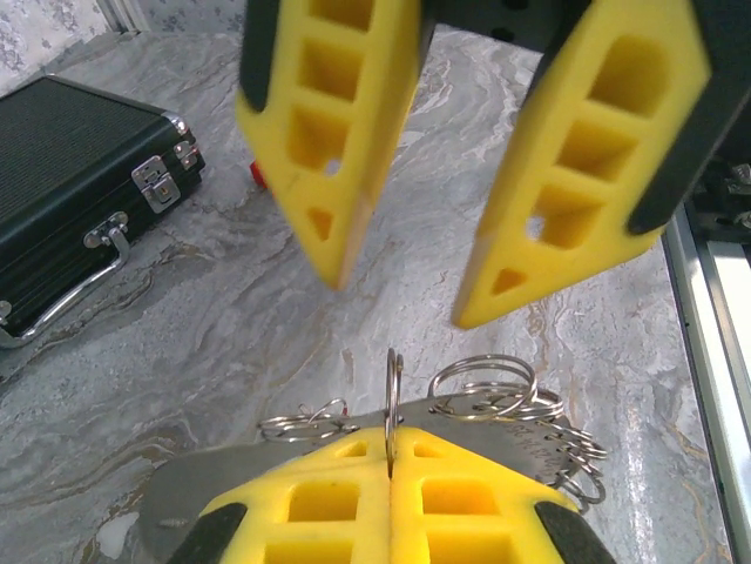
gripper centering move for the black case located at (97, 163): 20.7cm to the left / 0.8cm up.
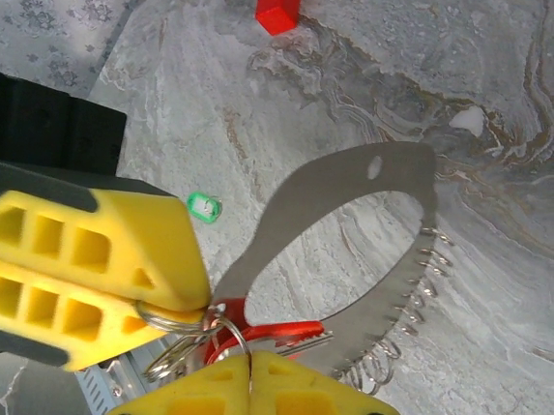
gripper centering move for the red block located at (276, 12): 2.7cm to the right / 10.5cm up.
